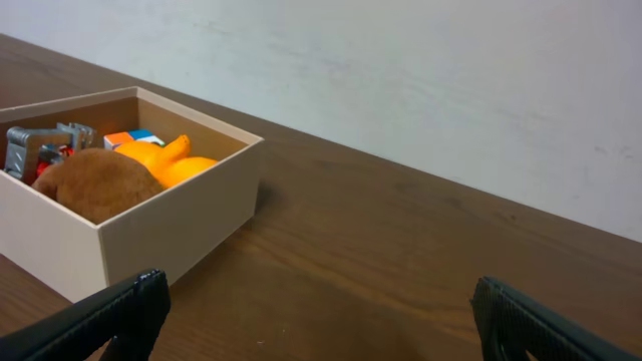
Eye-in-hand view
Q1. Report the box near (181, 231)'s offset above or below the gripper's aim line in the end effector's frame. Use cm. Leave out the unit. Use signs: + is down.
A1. 7.8

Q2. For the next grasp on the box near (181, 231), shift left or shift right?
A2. left

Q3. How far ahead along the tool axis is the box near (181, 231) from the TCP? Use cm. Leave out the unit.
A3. 15.1

